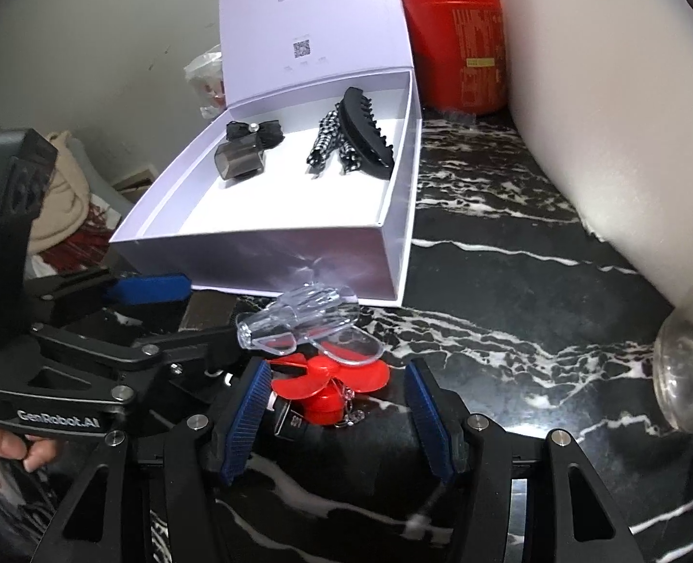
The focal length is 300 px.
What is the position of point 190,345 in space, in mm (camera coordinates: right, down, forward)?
(-64, 26, 108)

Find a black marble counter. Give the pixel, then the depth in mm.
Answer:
(513, 292), 144 mm

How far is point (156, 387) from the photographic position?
0.084 m

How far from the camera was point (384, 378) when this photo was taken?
0.112 m

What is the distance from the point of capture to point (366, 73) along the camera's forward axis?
0.790ft

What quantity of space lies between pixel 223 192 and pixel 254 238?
17.4 centimetres

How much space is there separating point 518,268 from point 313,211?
14.7 centimetres

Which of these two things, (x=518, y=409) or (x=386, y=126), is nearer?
(x=518, y=409)

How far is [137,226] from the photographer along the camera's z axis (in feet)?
0.688

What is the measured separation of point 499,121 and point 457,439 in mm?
299

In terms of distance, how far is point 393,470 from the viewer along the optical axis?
110 millimetres

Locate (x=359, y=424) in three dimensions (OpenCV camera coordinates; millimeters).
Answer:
(6, 66, 126)

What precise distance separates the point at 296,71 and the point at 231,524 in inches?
14.95

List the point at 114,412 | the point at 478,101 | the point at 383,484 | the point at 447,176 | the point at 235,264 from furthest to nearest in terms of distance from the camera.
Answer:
1. the point at 478,101
2. the point at 447,176
3. the point at 235,264
4. the point at 383,484
5. the point at 114,412

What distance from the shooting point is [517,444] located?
0.066 metres

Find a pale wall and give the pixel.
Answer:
[102,51]

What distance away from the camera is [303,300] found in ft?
0.440

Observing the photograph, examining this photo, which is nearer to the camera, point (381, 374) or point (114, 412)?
point (114, 412)

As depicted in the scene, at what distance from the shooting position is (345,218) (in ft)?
0.669

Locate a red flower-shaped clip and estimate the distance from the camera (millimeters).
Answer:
[329,384], 110 millimeters
